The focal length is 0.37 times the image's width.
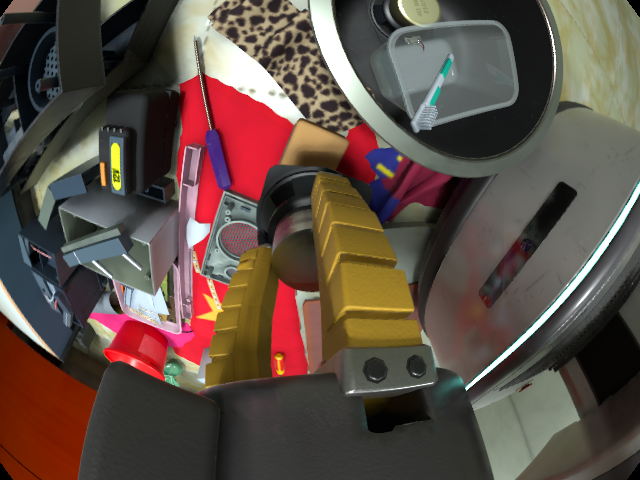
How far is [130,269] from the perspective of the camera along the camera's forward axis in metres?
0.255

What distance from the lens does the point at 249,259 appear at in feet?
0.438

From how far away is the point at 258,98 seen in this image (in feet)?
0.728

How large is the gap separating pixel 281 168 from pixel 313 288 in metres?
0.076

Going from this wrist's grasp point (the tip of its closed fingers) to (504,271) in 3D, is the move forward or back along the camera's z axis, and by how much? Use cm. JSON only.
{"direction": "forward", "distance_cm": 2.5}

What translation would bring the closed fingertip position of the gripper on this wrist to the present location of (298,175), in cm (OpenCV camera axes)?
(-0.9, -4.2, -0.1)

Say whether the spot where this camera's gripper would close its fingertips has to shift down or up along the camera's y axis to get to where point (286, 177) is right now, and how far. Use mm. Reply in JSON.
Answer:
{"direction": "up", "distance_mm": 41}

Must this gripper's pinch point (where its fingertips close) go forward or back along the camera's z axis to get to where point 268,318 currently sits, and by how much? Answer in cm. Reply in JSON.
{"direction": "back", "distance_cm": 3.4}

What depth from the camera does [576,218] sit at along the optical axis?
10.6 centimetres

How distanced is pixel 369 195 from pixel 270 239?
0.236ft

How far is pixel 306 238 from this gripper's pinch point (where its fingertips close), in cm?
2.6

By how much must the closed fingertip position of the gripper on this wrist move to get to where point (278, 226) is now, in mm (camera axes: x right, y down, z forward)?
(-20, -10, -8)

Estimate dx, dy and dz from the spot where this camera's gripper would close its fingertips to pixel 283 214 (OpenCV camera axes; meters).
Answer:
(-0.017, -0.017, -0.005)

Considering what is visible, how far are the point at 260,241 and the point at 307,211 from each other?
6.1cm

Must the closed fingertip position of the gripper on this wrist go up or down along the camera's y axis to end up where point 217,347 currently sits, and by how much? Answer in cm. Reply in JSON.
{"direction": "down", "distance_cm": 4.4}

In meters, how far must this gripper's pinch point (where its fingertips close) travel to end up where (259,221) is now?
0.044

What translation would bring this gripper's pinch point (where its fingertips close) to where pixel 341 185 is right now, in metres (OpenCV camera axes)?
(0.014, -0.028, -0.036)

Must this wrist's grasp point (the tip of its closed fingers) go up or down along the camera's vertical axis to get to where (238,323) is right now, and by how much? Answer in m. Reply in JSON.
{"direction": "down", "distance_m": 0.035}

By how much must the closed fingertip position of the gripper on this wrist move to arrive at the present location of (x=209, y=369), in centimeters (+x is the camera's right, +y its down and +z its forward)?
(-4.1, 5.0, -6.3)

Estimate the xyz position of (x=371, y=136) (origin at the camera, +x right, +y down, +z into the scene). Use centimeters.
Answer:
(6.1, -12.2, 25.5)
